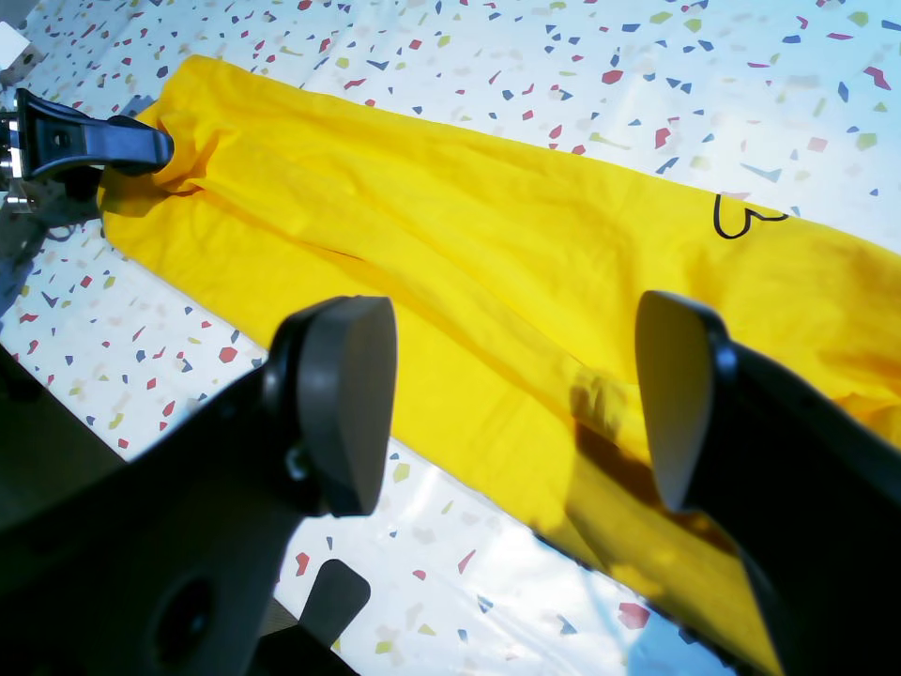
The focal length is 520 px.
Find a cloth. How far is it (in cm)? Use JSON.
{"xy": [322, 198], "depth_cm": 37.4}
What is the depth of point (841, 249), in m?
0.272
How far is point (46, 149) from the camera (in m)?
0.354
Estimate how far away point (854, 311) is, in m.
0.266
